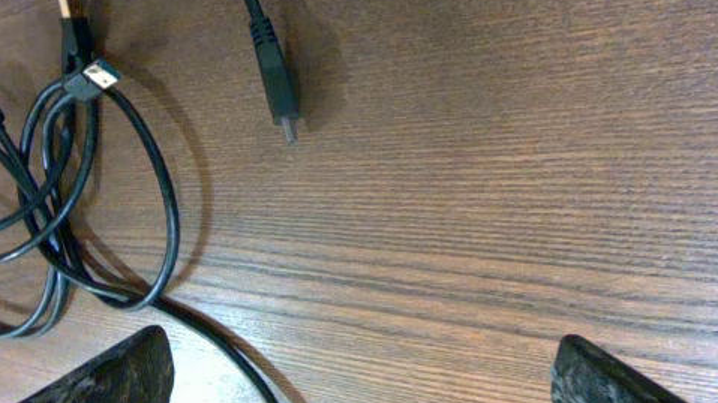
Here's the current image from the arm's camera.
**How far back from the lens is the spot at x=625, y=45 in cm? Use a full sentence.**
In camera coordinates, the spot at x=625, y=45 has a depth of 14.9 cm.

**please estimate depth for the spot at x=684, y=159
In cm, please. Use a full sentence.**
In this image, the depth of the spot at x=684, y=159 is roughly 14.8 cm.

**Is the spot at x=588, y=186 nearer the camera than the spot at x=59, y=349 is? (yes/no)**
Yes.

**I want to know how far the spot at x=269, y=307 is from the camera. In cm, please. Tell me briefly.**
The spot at x=269, y=307 sits 23.9 cm from the camera.

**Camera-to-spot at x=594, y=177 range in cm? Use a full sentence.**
In camera coordinates, the spot at x=594, y=177 has a depth of 16.1 cm.

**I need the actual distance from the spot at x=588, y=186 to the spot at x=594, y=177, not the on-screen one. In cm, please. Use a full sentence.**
The real-world distance between the spot at x=588, y=186 and the spot at x=594, y=177 is approximately 0.4 cm.

